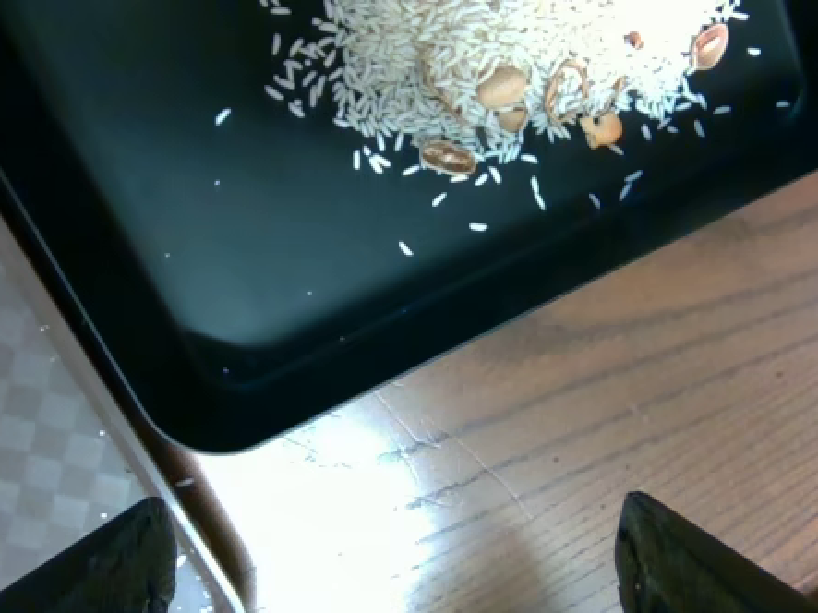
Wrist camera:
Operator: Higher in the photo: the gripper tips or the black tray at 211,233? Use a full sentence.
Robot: In the photo, the black tray at 211,233 appears higher than the gripper tips.
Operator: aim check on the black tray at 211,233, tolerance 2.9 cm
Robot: No.
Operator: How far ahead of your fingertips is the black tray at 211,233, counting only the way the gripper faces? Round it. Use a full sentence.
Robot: Moving straight along its axis, the tool tip reaches the level of the black tray at 211,233 after 0.13 m.
